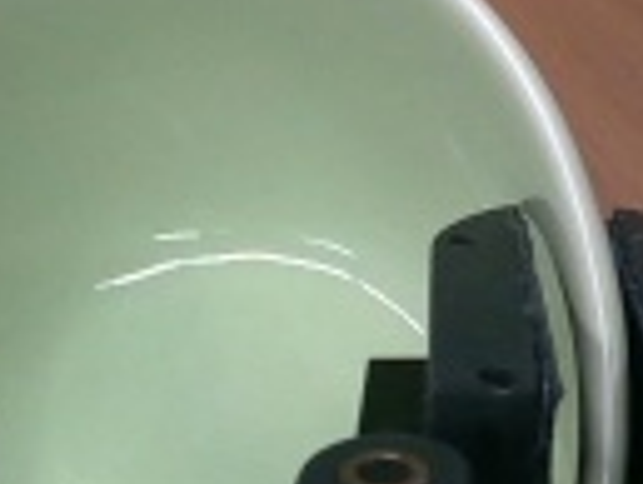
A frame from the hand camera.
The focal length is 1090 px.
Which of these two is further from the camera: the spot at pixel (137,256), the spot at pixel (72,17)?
the spot at pixel (137,256)
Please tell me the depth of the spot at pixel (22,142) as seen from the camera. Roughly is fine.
approx. 0.14 meters
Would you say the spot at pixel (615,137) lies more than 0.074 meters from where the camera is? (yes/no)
yes
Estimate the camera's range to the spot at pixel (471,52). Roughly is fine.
approx. 0.09 meters
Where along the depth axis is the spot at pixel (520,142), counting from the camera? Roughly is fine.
approx. 0.09 meters
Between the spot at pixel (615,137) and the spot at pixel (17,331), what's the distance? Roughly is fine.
approx. 0.09 meters
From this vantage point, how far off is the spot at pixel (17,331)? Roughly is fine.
approx. 0.15 meters
